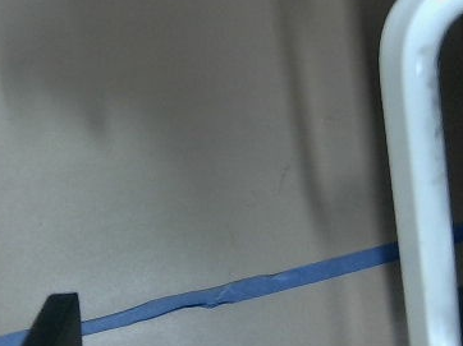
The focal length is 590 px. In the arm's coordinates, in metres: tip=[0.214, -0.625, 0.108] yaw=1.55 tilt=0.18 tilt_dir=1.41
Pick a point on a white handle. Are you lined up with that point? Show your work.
White handle: pixel (417, 23)
Spot straight below the gripper: (197, 184)
Error right in the image ~ 0.039 m
Error up in the image ~ 0.075 m
Image right, in the arm's axes = (cos(yaw), sin(yaw)) = (cos(1.55), sin(1.55)) = (0.021, 1.000)
Image up, in the arm's axes = (-sin(yaw), cos(yaw)) = (-1.000, 0.021)
Move = error right * image right + error up * image up = 0.039 * (0.021, 1.000) + 0.075 * (-1.000, 0.021) = (-0.074, 0.041) m
New position = tip + move = (0.214, -0.625) + (-0.074, 0.041) = (0.140, -0.584) m
Length of the move = sqrt((-0.074)**2 + 0.041**2) = 0.085 m
Lined up (within 0.02 m)? 0.085 >= 0.02, so no
